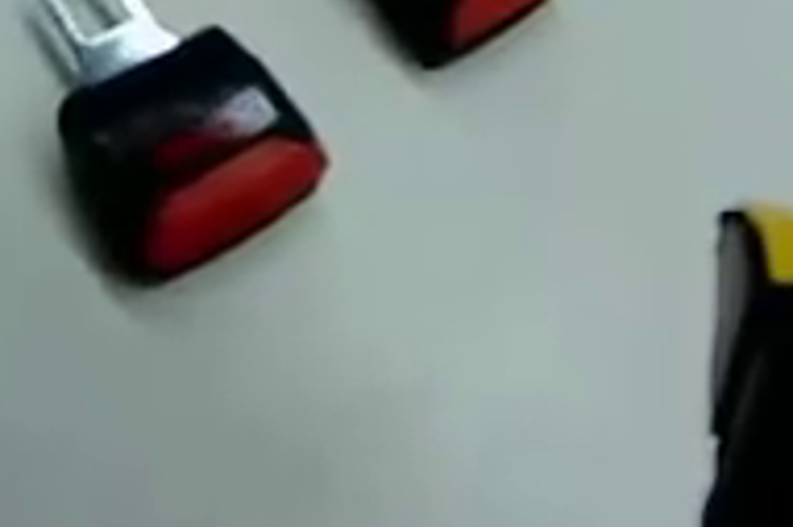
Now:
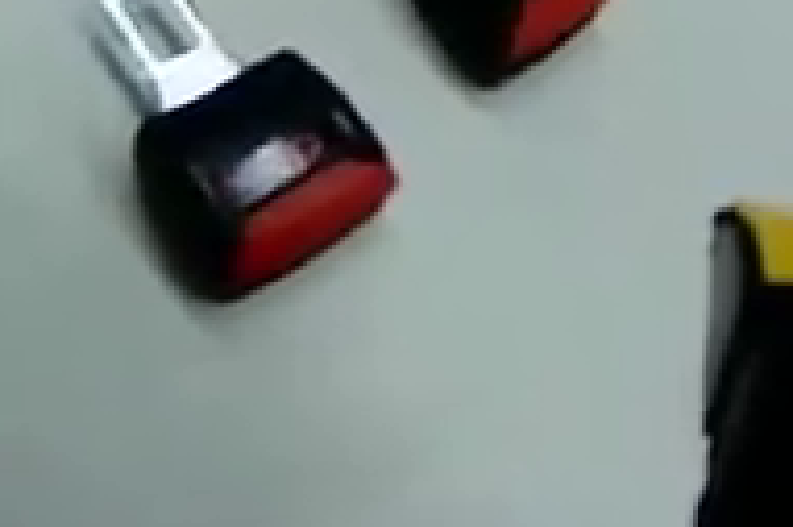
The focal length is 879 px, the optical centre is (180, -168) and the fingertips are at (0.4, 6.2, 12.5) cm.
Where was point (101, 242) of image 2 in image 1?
[27, 222]
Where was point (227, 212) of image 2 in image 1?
[150, 193]
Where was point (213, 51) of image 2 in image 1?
[144, 26]
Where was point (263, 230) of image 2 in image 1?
[187, 212]
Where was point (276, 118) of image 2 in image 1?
[201, 96]
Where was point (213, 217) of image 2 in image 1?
[137, 198]
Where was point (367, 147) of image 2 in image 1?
[295, 127]
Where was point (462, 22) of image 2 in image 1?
[408, 0]
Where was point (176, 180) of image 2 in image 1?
[100, 159]
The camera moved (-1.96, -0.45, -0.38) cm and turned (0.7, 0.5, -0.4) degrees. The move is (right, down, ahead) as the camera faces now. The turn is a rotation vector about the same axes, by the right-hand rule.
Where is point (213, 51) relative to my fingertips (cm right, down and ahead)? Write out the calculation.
In image 1: (144, 26)
Lens distortion: small
Corrected for the turn = (144, 26) rotated by (-0.7, -0.5, 0.4) degrees = (135, 37)
Shift in x = 135 − 213 = -78 px
Pixels from centre = 135 − 180 = -45 px
Depth = (focal length × move right − pixels from centre × move ahead) ÷ shift = (879 × (-1.96) − (-45) × (-0.38)) ÷ (-78) = (-1722.84 − 17.1) ÷ (-78) = -1739.94 ÷ (-78) = 22.3 cm
Right of the camera ≈ 0.9 cm
Down from the camera ≈ 5.7 cm
Offset = (right, down, depth) − fingertips = (0.9, 5.7, 22.3) − (0.4, 6.2, 12.5) = (0.5, -0.5, 9.8) cm
Is that point where the fingertips would close? no
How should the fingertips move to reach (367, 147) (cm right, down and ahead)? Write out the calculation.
In image 1: (295, 127)
Lens distortion: too large to triangulate
Estimated depth ≈ 19.1 cm
Right of the camera ≈ 4.3 cm
Down from the camera ≈ 7.3 cm
Offset = (right, down, depth) − fingertips = (4.3, 7.3, 19.1) − (0.4, 6.2, 12.5) = (3.9, 1.1, 6.6) cm
Is that point where the fingertips would close? no
